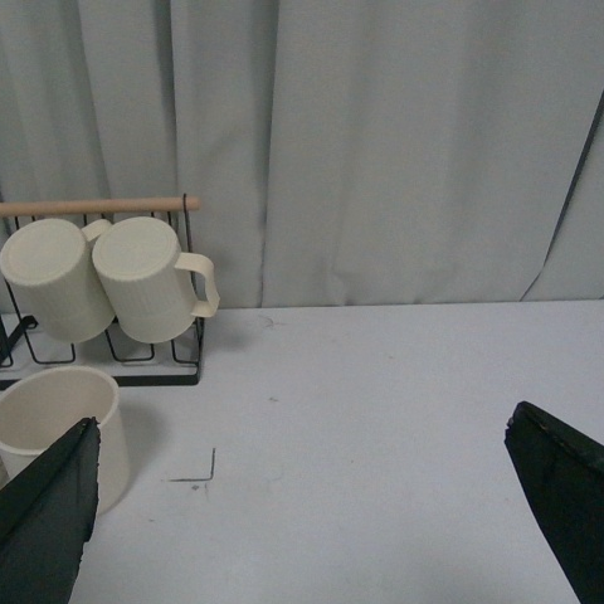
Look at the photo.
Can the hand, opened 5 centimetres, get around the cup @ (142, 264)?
Nope
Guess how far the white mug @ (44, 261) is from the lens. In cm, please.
42.4
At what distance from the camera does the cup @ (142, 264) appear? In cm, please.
42.3
